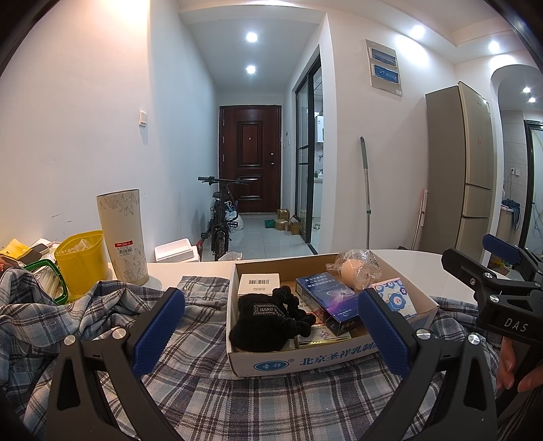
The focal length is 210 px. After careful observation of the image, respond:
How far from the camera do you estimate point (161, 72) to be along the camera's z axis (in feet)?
3.372

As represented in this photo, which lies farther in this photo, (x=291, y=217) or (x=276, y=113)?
(x=276, y=113)

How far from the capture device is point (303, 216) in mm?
2767

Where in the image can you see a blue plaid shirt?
(190, 400)

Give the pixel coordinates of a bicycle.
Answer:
[221, 217]

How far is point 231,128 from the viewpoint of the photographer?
367.4 centimetres

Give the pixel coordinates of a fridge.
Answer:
[458, 170]

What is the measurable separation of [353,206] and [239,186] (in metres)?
2.908

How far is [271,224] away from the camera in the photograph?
338.9 centimetres

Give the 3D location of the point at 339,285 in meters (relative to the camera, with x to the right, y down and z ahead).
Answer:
(0.086, 0.070, 0.245)

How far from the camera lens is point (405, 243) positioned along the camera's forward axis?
159.1cm

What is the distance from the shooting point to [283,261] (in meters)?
0.333

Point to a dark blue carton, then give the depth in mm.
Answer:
[326,299], 217 mm

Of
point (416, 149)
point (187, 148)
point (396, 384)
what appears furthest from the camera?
point (187, 148)

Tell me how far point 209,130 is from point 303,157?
1.516 meters

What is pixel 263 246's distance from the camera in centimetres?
258.2

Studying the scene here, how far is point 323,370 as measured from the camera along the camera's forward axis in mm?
171

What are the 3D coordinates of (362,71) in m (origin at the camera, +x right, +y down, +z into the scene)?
(0.717, -1.236, 1.172)

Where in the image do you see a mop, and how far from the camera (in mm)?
(366, 190), 1416 mm

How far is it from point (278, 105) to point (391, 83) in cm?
284.2

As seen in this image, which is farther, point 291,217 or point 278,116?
point 278,116

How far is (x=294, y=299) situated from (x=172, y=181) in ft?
5.583

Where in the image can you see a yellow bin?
(81,260)
